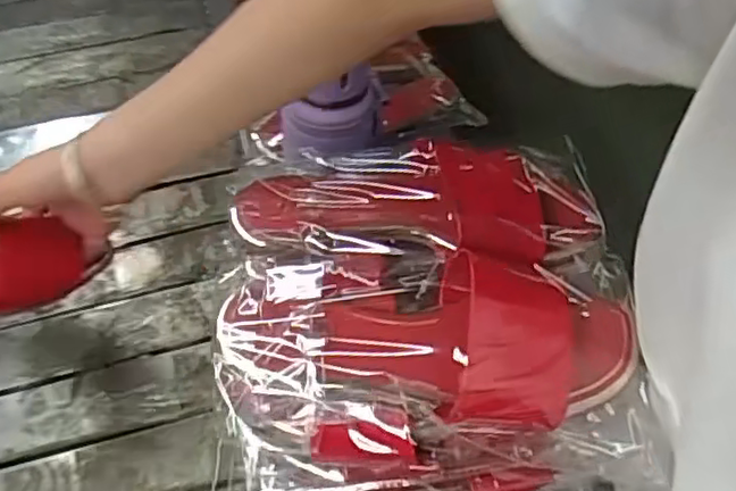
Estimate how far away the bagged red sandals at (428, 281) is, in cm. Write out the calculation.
Opposite edges: (216, 325), (634, 325)
Real size ~ 25.1 cm
Apparent size = 634 - 216 = 418 px
Focal length ~ 700 px
Depth = focal length * real size / apparent size = 700 * 25.1 / 418 = 42.0 cm
